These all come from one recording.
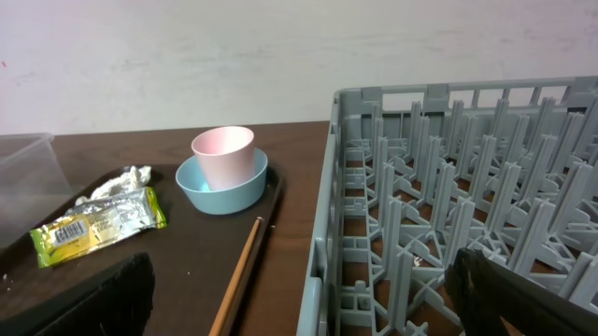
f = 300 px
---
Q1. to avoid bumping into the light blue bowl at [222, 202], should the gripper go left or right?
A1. right

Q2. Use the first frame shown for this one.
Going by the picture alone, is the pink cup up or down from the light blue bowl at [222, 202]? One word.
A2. up

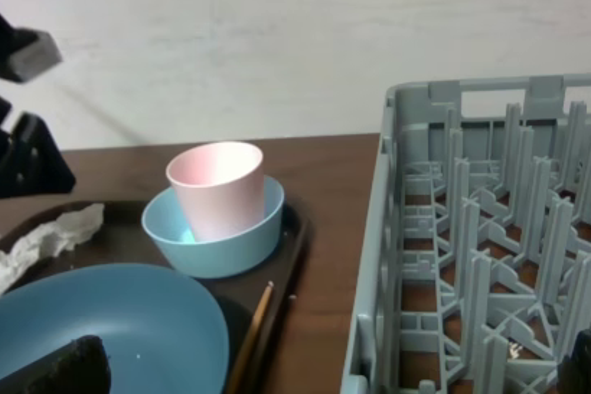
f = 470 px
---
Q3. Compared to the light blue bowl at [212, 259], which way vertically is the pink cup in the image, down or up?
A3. up

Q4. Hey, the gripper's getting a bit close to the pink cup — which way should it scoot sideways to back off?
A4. right

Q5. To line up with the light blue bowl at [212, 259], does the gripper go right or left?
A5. left

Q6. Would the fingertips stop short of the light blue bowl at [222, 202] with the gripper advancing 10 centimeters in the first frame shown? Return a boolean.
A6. True

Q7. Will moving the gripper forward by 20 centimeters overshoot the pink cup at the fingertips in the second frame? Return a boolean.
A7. False

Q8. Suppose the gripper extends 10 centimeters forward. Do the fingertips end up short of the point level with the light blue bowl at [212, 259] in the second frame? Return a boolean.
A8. True

